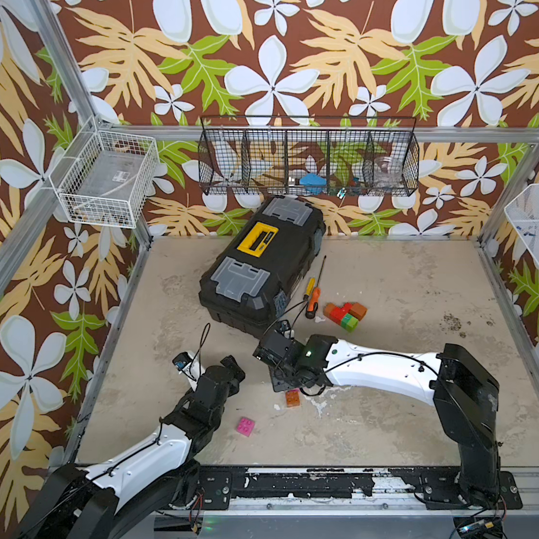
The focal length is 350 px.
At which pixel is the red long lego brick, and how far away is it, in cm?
(338, 313), 102.4 cm
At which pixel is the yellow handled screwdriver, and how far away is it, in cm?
(311, 284), 109.2 cm
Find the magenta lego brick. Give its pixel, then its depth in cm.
(245, 426), 82.5 cm
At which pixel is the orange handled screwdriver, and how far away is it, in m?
(314, 298), 1.057 m
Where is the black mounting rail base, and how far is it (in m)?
(434, 490), 0.754 m
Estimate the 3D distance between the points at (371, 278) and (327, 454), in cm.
53.1
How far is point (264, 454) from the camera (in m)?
0.813
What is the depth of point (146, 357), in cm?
95.9
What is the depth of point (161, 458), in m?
0.546
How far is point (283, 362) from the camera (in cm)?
64.3
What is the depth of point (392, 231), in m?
1.257
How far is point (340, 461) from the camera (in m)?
0.798
